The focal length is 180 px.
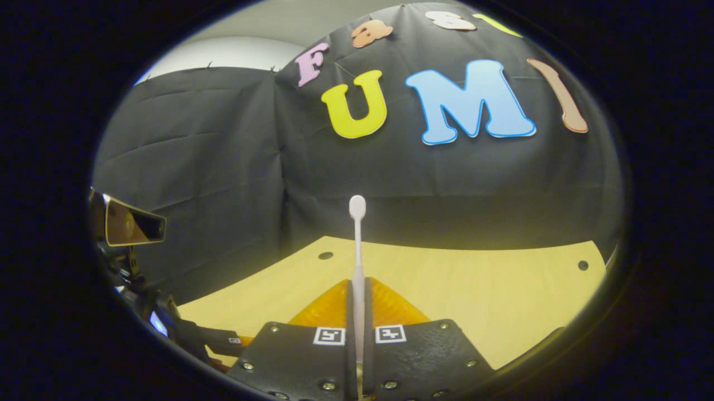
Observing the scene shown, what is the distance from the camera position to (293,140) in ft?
2.678

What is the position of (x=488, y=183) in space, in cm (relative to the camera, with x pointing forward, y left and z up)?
(39.8, -36.7, 6.9)

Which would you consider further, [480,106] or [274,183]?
[274,183]

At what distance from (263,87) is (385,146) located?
2.951 ft

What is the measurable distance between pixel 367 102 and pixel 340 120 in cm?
14.6

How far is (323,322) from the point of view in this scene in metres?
0.074

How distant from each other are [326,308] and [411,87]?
26.08 inches

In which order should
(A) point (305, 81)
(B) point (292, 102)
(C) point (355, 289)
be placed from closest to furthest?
(C) point (355, 289)
(A) point (305, 81)
(B) point (292, 102)

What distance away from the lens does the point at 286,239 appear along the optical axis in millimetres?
960

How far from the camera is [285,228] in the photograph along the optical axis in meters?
0.946

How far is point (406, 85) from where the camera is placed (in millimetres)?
459

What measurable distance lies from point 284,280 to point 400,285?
0.930ft

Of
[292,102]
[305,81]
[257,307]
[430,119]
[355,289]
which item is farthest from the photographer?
[292,102]

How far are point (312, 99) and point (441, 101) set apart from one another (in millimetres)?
591

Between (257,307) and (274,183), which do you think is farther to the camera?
(274,183)

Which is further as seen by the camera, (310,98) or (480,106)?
(310,98)

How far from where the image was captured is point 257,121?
774 millimetres

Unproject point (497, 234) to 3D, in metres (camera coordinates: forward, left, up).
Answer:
(0.403, -0.415, -0.097)

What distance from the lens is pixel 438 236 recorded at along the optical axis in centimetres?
53.7

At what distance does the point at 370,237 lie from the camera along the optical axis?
71.6 centimetres

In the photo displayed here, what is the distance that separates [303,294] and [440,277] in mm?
303

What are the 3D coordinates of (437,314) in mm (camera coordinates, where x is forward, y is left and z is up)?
(222, -132, -207)

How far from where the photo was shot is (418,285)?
315 millimetres
